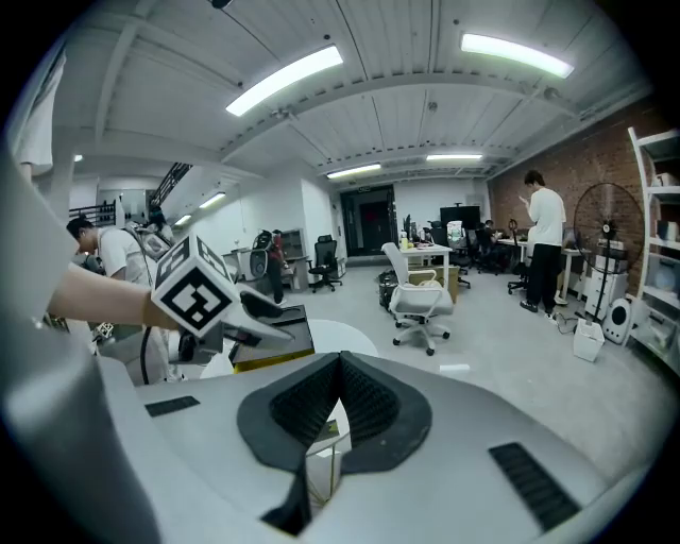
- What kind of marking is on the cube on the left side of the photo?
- The cube has black-and-white square marker patterns on its faces.
- What's the z-distance of the spot at [358, 275] from the camera? Report lengths in feet.
- Around 13 feet
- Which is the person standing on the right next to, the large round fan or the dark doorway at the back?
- The person standing on the right is next to the large round fan.
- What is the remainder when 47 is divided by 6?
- The remainder is 5, because 6 times 7 is 42 and 47 minus 42 is 5.
- The spot at [351, 141] from the office chair located at [420, 303], distance? Report lengths in feet.
- Around 10 feet
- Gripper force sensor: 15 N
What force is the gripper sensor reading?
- 15 N
- What is the depth value of the office chair located at [420, 303]? Report lengths in feet.
- Around 4 feet
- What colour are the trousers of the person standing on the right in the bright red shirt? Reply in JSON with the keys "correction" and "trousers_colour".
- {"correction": "The person standing on the right is wearing a white shirt, not a red one.", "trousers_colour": "black"}
- Kindly provide the distance between the spot at [430, 366] and the spot at [391, 190]. Report lengths in feet.
- Around 15 feet
